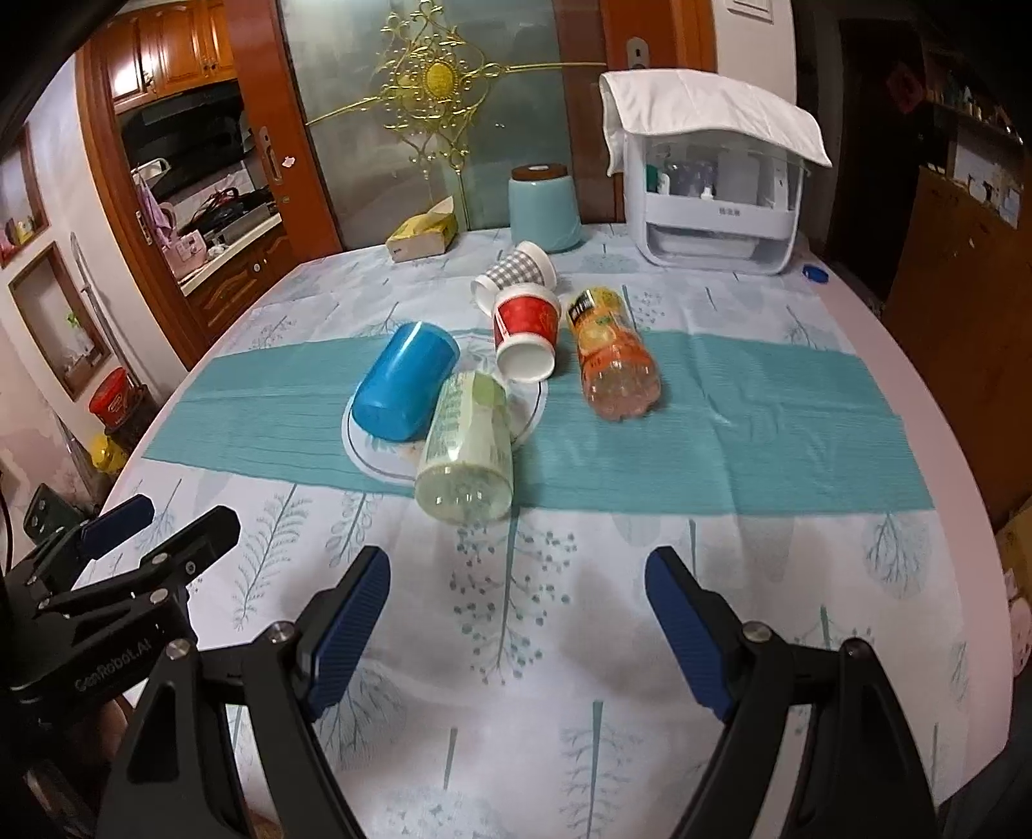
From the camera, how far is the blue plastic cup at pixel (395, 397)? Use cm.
About 30.8 cm from the camera.
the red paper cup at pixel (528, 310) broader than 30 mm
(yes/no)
Yes
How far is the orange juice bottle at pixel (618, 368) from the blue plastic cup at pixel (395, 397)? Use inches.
Approximately 7.0 in.
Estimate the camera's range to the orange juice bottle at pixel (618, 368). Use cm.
28.6 cm, roughly.
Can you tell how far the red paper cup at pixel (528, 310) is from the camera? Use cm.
34.8 cm.
